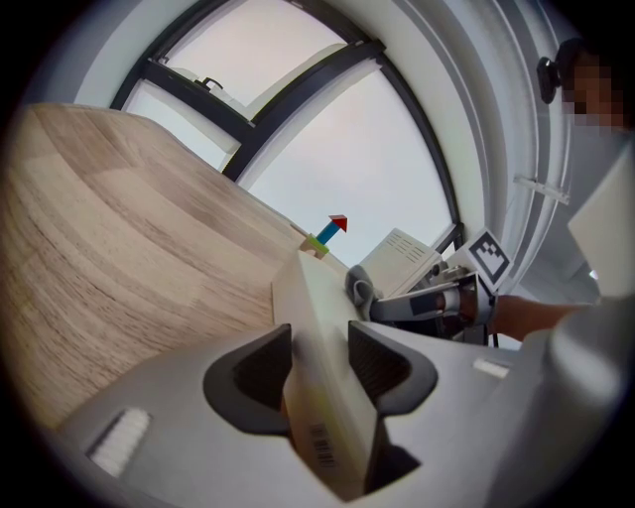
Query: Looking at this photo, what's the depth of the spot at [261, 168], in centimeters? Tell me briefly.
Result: Measured from the camera, the spot at [261, 168] is 67.9 centimeters away.
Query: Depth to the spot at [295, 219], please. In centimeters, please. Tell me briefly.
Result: The spot at [295, 219] lies at roughly 85.7 centimeters from the camera.
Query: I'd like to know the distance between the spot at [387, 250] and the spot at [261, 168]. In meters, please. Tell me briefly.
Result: From the spot at [387, 250] to the spot at [261, 168] it is 0.719 meters.
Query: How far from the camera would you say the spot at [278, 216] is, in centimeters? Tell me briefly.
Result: The estimated depth of the spot at [278, 216] from the camera is 45.6 centimeters.
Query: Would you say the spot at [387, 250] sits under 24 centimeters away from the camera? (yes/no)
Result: No.
